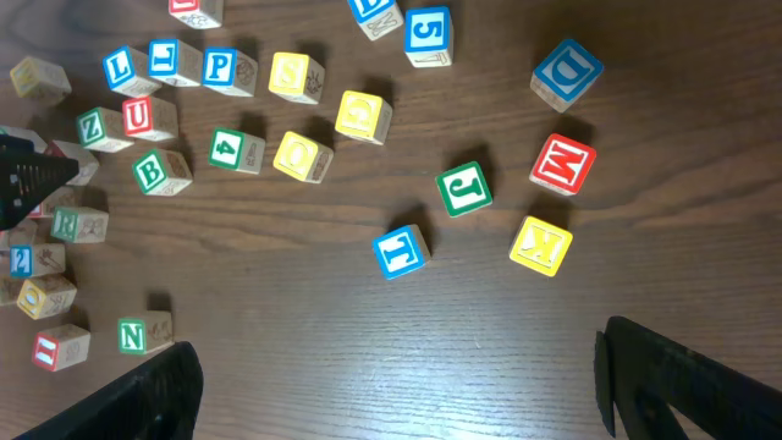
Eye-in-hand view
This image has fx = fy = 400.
If the camera were level and pointing due north, would the yellow block at 541,243 be toward the west or east? Return JSON. Answer: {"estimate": "east"}
Suppose the image is cut down the middle and the two halves trade places. Would the yellow block at 541,243 then sit in the right-hand half? Return JSON. Answer: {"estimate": "no"}
